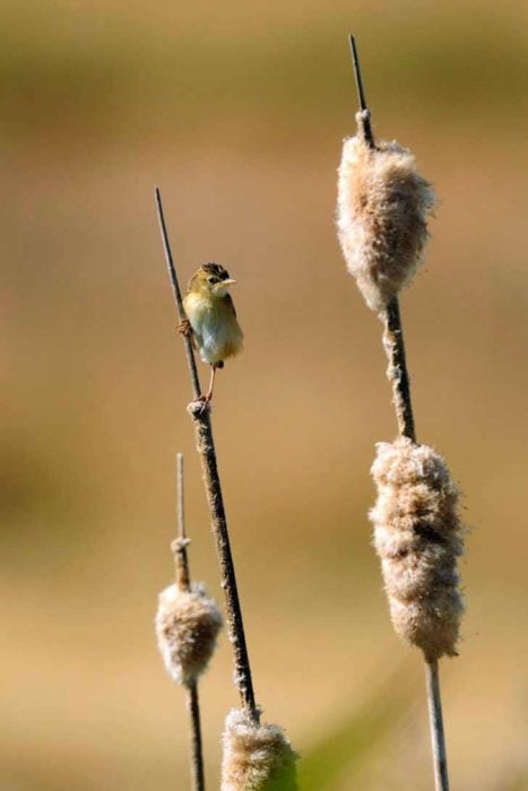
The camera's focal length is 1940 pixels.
| the brown seed head fluff at x=420, y=545 depth from viewpoint | 123 cm |
| the dry plant stalk at x=232, y=603 depth value | 118 cm |
| the brown seed head fluff at x=420, y=545 to the surface at x=407, y=168 straight line | 26 cm |
| Distance (the dry plant stalk at x=232, y=603, the cattail stem at x=407, y=431) | 16 cm |
